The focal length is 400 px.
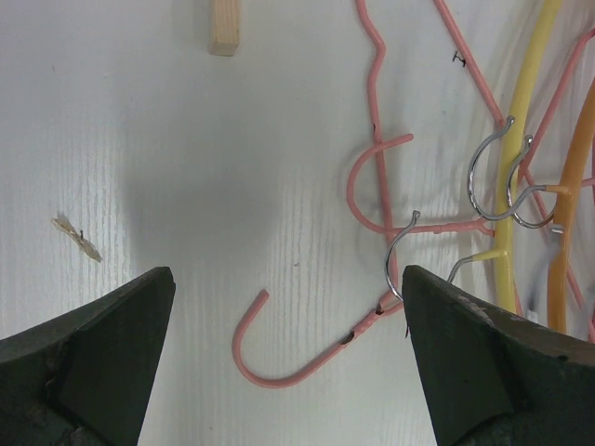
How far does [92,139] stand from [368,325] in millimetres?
190

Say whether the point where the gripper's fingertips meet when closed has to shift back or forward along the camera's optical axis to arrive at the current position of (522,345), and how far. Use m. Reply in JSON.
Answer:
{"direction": "back", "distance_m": 0.072}

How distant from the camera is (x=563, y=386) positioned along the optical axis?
6.3 centimetres

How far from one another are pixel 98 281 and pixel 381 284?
0.539 ft

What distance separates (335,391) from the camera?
0.256 meters

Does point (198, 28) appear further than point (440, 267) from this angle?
No

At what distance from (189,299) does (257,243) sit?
49mm

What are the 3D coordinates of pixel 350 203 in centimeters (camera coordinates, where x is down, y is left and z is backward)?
(-1.1, -3.1, -23.9)

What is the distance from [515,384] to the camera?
7.6 cm

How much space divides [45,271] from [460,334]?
0.197 metres

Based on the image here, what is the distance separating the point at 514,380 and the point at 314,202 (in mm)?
166

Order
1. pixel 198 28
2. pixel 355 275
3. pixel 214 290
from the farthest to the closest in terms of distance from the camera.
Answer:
1. pixel 355 275
2. pixel 214 290
3. pixel 198 28

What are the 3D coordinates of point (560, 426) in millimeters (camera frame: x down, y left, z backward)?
(33, -42, -64)

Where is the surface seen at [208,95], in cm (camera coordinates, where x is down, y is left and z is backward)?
(-6.7, 4.7, -21.0)

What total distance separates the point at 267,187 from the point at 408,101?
0.326ft

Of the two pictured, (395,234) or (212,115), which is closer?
(212,115)

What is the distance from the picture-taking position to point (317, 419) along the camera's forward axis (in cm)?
25.6

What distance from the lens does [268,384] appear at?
241mm

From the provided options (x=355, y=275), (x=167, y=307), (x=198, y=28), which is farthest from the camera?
(x=355, y=275)

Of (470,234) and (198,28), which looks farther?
(470,234)

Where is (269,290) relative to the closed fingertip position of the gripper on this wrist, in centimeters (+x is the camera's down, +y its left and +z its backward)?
(2.0, 1.3, -8.5)

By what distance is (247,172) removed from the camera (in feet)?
0.725

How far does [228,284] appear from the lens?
0.227 m

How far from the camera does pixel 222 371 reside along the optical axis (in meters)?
0.234

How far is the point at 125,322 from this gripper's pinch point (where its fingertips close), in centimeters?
6.1

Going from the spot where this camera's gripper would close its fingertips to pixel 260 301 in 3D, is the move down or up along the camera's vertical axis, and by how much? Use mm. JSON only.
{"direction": "down", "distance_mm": 27}

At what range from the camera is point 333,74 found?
22.6 centimetres
